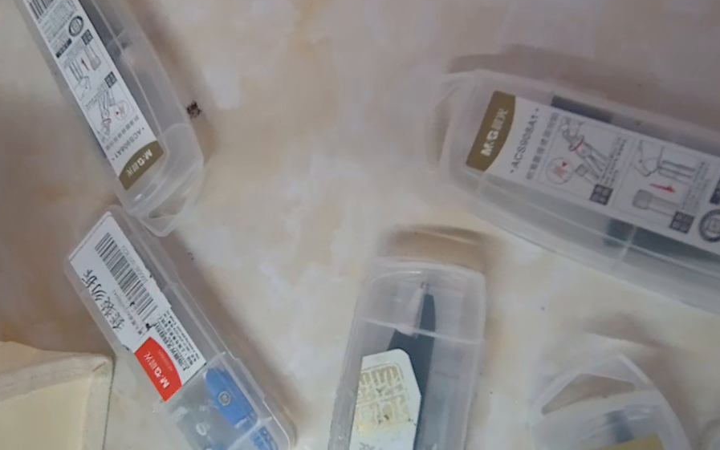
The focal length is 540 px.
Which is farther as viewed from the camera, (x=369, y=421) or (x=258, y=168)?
(x=258, y=168)

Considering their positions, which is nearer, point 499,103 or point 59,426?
point 499,103

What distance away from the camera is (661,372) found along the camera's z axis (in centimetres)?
18.8

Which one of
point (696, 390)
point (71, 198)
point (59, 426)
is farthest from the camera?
point (71, 198)

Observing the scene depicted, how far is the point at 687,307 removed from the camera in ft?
0.613

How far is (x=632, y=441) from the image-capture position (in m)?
0.176

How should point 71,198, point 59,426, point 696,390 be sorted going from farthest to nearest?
point 71,198
point 59,426
point 696,390

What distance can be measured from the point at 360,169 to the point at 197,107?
0.080 meters

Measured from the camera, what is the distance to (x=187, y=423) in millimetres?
215

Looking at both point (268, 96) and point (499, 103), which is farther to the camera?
point (268, 96)

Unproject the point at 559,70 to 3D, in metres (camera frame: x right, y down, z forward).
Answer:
(0.067, -0.049, 0.204)

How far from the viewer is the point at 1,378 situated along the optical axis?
0.624 ft

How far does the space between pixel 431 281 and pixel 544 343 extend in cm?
4.4

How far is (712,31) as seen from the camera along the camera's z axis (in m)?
0.194

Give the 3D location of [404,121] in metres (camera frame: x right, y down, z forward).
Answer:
(0.015, -0.036, 0.215)

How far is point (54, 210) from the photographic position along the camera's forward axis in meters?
0.256

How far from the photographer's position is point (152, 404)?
0.234 m

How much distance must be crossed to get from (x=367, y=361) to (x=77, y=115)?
16.5 cm

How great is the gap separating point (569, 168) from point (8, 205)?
26.1cm

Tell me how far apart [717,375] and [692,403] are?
0.011 m

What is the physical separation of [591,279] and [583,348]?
0.073 ft

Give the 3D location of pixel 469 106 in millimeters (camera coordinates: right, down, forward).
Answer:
(36, -37, 199)

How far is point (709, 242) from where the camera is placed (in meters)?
0.174
